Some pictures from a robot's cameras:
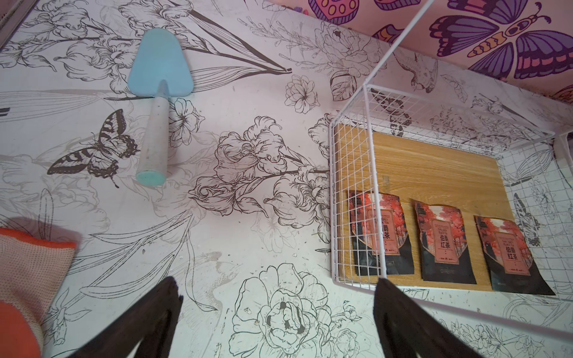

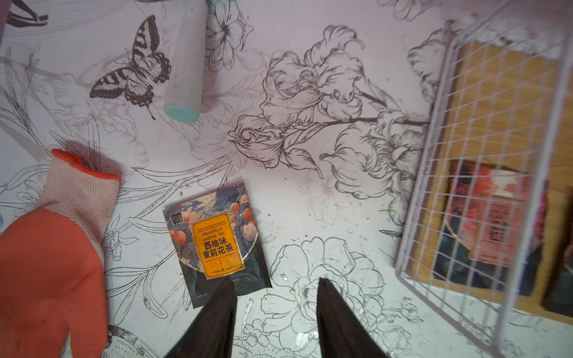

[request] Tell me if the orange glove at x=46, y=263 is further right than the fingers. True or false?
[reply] False
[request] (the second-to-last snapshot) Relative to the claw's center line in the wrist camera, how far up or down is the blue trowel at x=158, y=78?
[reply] 7.7 cm up relative to the gripper axis.
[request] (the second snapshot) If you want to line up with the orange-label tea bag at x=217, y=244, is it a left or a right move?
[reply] Going by the photo, left.
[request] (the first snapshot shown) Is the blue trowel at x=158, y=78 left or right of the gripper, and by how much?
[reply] Around 14.7 cm left.
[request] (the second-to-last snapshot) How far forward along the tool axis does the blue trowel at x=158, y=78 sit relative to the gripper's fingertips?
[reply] 21.0 cm in the pointing direction.
